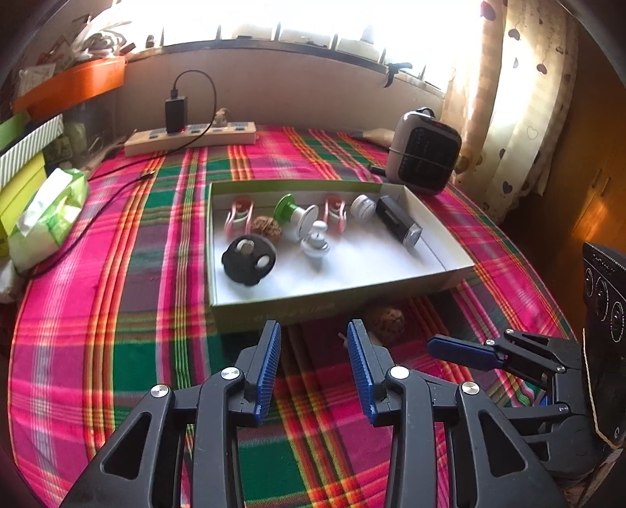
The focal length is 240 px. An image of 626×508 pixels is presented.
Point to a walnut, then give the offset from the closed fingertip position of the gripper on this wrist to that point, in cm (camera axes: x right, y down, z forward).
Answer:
(266, 228), offset (-3.9, -6.6, 6.8)

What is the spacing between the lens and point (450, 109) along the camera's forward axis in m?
0.456

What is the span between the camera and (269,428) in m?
0.117

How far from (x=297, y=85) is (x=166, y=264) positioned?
0.521 m

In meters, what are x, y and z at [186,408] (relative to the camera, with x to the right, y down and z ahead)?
(-0.042, 0.047, 0.061)

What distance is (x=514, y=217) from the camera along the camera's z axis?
2.534 ft

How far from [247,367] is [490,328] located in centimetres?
24.8

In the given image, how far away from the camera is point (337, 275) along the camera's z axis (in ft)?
0.682

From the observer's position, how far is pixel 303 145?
429 millimetres

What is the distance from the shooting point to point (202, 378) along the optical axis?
129mm

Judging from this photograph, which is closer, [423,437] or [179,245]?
[423,437]

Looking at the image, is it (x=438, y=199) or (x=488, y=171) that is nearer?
(x=438, y=199)

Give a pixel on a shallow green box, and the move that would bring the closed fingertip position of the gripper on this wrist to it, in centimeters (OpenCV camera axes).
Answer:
(274, 310), offset (-2.3, -0.7, 1.3)

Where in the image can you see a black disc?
(248, 259)

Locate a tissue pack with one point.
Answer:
(46, 215)

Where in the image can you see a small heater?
(425, 154)

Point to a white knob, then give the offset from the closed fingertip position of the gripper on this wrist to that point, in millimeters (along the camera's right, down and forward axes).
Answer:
(317, 243), offset (4, -53, 76)

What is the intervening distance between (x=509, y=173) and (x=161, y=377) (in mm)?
1068

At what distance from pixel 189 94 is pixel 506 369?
693mm

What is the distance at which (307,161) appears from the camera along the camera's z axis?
0.370 m

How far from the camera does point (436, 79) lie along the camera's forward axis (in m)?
0.505

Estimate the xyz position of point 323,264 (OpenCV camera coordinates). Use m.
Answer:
(0.010, -0.001, 0.214)

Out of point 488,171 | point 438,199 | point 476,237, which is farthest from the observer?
point 488,171
